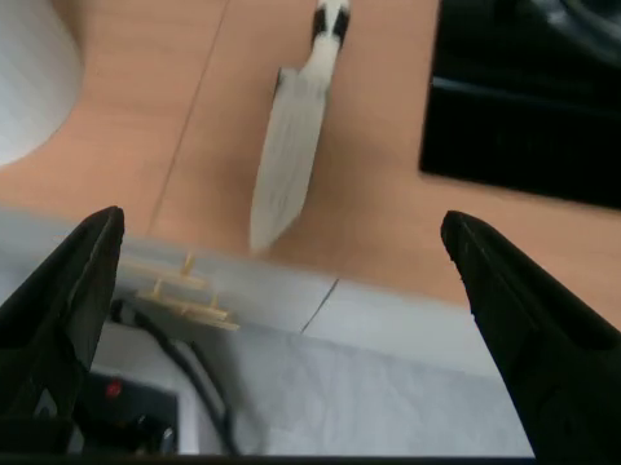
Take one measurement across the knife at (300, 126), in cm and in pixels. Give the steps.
Actual span ≈ 4.4 cm
Edge pixels: (270, 119), (320, 131)
Span in the image = √((320 - 270)² + (131 - 119)²) = 51 px
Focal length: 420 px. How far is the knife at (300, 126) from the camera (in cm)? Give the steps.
Depth = focal length × actual span / span in the image = 420 × 4.4 / 51 = 36.2 cm
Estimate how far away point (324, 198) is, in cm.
34.8
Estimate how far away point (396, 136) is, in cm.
36.3
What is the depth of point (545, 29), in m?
0.388
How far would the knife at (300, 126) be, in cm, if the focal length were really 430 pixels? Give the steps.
Depth = focal length × actual span / span in the image = 430 × 4.4 / 51 = 37.1 cm
